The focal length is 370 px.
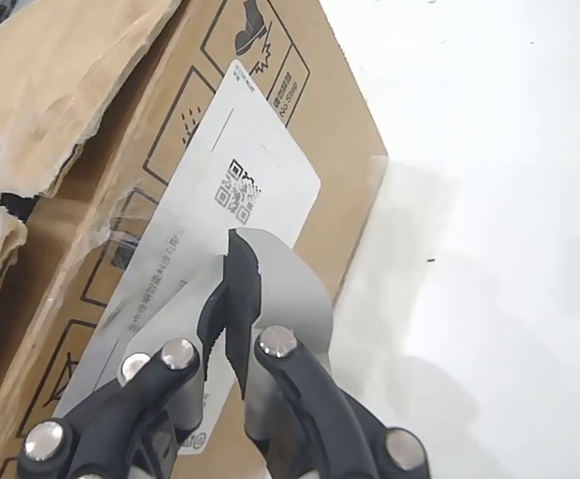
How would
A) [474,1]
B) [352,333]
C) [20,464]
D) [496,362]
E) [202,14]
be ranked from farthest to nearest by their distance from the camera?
[474,1] → [352,333] → [496,362] → [202,14] → [20,464]

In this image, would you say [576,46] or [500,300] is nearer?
[500,300]

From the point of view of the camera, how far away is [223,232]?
124 mm

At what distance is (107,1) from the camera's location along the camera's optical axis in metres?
0.12

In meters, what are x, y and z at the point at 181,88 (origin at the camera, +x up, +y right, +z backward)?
(0.042, -0.031, -0.099)

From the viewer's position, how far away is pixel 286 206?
0.496 ft

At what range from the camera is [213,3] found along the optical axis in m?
0.10

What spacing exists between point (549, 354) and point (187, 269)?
0.524ft

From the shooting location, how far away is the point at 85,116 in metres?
0.09

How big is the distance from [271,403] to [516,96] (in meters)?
0.22

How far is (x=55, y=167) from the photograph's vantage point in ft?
0.27

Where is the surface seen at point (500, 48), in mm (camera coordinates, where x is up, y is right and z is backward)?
(113, 125, -233)

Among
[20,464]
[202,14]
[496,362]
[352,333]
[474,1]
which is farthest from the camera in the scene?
[474,1]

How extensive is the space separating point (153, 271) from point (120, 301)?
0.01 m

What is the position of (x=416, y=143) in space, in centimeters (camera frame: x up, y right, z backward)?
(5.8, 7.5, -23.4)

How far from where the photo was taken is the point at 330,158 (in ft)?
0.56

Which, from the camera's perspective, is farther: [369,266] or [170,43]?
[369,266]

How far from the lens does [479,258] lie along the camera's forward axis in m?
0.19

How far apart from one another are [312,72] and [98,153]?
0.09 m

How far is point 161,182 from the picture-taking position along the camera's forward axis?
0.10 meters

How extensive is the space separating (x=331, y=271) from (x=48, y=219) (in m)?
0.14

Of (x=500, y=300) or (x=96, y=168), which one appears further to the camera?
(x=500, y=300)

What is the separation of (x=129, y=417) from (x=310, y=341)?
4.6 centimetres
